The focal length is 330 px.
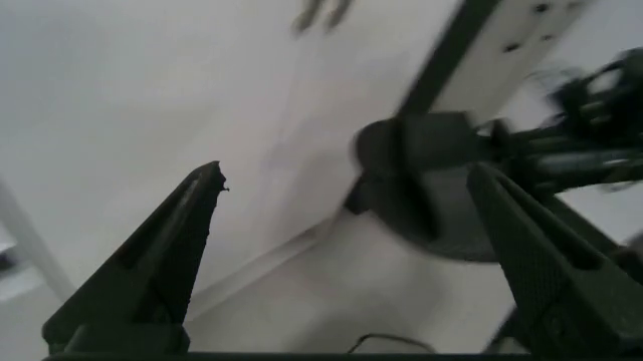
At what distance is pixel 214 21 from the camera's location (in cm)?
19.2

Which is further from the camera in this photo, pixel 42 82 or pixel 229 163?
pixel 229 163

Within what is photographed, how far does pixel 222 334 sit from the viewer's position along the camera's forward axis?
0.517 meters

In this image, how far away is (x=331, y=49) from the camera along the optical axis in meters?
0.285

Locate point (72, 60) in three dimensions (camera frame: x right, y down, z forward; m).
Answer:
(-0.114, -0.058, 0.151)

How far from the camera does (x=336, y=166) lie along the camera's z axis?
16.35 inches

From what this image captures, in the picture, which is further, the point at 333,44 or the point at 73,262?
the point at 333,44

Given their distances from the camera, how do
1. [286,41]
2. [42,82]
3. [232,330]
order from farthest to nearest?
1. [232,330]
2. [286,41]
3. [42,82]

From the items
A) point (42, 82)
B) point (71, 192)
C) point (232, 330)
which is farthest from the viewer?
point (232, 330)

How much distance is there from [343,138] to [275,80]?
0.486ft

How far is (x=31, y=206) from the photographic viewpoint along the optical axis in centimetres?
17.3

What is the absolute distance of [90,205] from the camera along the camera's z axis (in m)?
0.198

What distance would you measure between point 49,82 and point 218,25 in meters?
0.092

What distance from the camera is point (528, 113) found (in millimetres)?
1118

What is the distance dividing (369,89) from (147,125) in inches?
9.81

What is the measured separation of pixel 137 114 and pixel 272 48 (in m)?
0.103

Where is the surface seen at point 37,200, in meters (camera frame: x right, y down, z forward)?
(-0.149, 0.008, 0.174)

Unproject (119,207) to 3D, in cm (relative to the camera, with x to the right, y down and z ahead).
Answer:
(-13.0, 1.5, 21.4)

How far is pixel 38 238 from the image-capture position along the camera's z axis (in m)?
0.186

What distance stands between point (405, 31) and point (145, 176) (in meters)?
0.310

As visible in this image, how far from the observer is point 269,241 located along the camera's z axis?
40.1 centimetres

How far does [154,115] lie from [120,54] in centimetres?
4.0

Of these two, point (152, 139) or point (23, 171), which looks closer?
point (23, 171)
